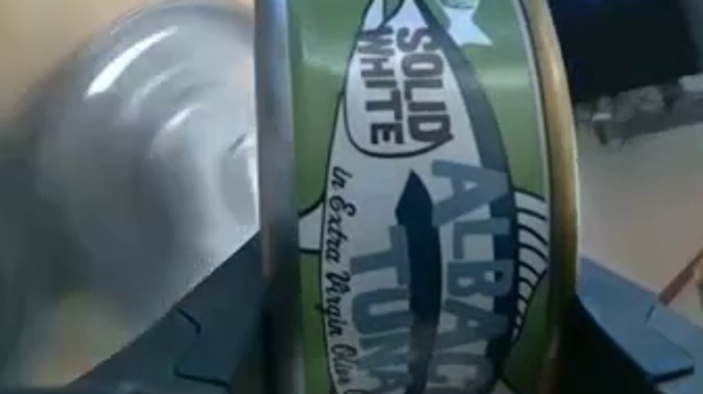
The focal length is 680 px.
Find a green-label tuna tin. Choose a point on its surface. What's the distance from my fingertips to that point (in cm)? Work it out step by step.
Where the fingertips would meet: pixel (407, 252), depth ≈ 10.9 cm
Green-label tuna tin: pixel (418, 176), depth ≈ 7.3 cm
Forward = object depth - fingertip depth = 7.3 - 10.9 = -3.6 cm
Right of the fingertips ≈ -0.2 cm
Down from the fingertips ≈ -1.4 cm
Distance = √(forward² + right² + down²) = √((-3.6)² + (-0.2)² + (-1.4)²) = 3.9 cm
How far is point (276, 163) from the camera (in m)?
0.075
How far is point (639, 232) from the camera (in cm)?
294.3
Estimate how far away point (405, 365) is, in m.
0.076
